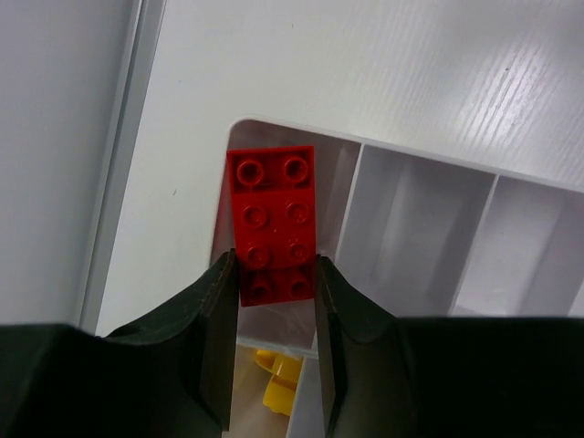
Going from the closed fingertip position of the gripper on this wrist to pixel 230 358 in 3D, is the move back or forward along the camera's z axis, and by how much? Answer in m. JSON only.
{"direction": "back", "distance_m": 0.039}

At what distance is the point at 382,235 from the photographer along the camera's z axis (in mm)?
247

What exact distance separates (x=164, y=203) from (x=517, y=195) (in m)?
0.282

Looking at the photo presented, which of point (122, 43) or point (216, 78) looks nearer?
point (216, 78)

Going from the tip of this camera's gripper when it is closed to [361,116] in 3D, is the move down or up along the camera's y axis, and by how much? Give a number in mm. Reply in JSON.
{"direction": "up", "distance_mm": 89}

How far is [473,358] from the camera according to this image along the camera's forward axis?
0.105ft

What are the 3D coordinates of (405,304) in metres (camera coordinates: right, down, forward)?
(0.075, 0.058, 0.243)

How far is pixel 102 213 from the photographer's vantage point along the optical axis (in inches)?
15.19

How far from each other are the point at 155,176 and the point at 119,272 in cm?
11.8

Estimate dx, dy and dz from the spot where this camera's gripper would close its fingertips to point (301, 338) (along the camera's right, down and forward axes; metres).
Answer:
(0.010, 0.036, 0.014)

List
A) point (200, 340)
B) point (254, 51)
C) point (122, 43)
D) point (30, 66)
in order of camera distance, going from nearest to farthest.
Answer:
point (200, 340) < point (254, 51) < point (30, 66) < point (122, 43)

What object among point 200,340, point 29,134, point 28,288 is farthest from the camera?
point 28,288

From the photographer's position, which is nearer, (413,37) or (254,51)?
(413,37)

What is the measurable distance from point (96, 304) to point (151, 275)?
0.105m

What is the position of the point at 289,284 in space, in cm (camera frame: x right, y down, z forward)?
(-0.2, 2.6, 14.2)

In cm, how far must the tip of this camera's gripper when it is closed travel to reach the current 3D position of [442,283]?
13.7

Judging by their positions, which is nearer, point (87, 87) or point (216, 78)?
point (216, 78)

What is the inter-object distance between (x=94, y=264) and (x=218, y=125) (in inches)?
9.22

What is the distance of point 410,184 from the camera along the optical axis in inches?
9.24

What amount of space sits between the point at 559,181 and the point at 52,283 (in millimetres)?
487

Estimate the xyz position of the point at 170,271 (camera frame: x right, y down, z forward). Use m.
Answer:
(-0.120, 0.050, 0.343)

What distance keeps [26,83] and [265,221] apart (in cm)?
30.1

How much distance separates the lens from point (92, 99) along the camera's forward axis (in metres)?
0.358

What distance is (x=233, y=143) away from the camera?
0.468 feet

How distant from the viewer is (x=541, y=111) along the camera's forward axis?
0.201 meters

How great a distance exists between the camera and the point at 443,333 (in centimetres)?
3.3

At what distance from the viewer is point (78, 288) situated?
1.391 ft
